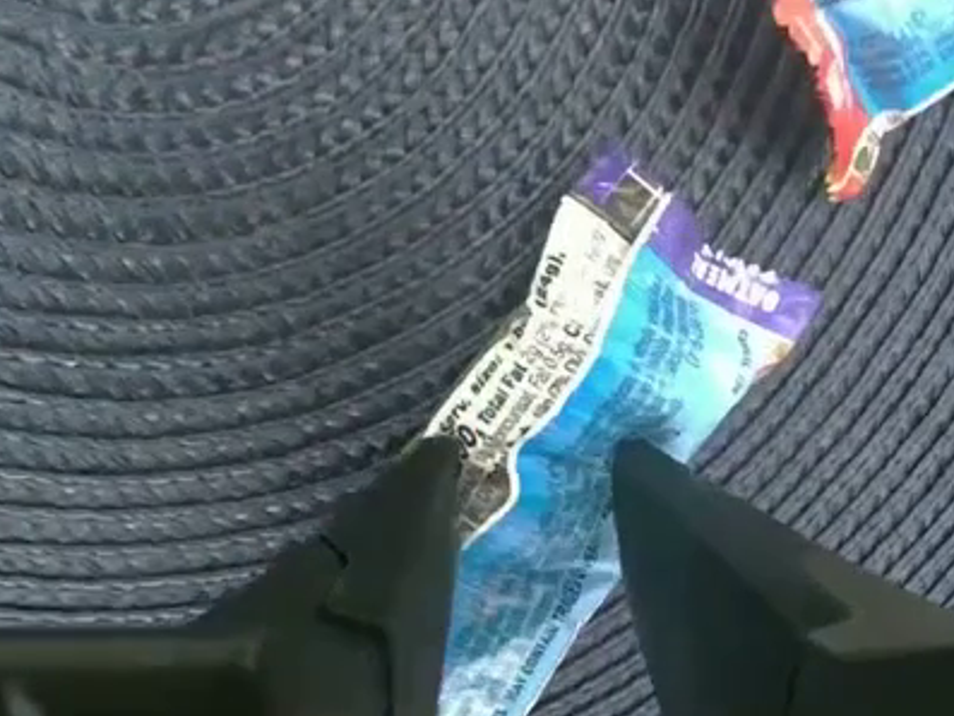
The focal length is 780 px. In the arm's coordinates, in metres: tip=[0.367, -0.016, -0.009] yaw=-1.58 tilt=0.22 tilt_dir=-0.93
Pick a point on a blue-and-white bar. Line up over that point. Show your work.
Blue-and-white bar: at (616, 412)
Where the gripper would land: (537, 468)
Error right in the image ≈ 0.009 m
Error up in the image ≈ 0.009 m
Image right, in the arm's axes = (cos(yaw), sin(yaw)) = (cos(-1.58), sin(-1.58)) = (-0.009, -1.000)
Image up, in the arm's axes = (-sin(yaw), cos(yaw)) = (1.000, -0.009)
Move = error right × image right + error up × image up = 0.009 × (-0.009, -1.000) + 0.009 × (1.000, -0.009) = (0.009, -0.009) m
Goal = tip + move = (0.367, -0.016) + (0.009, -0.009) = (0.376, -0.025) m
Distance to move = √(0.009² + (-0.009)²) = 0.013 m
Already lined up (within 0.02 m)? 0.013 < 0.02, so yes
